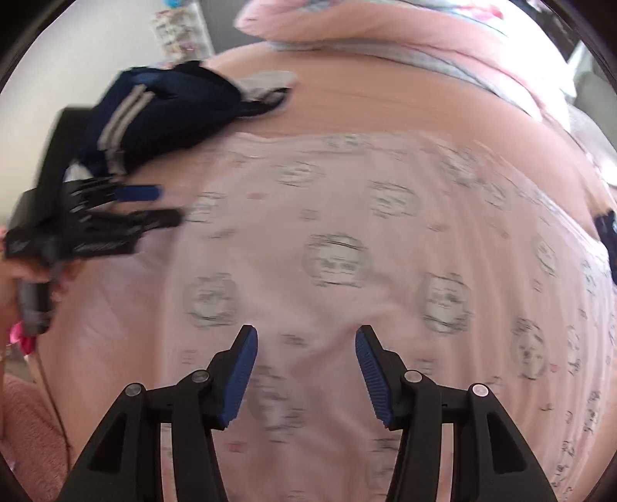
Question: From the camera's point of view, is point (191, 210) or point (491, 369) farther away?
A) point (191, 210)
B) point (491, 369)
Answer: A

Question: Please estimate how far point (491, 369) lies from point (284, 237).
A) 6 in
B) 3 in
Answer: A

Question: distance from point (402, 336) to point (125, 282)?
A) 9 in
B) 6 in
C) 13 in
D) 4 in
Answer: A

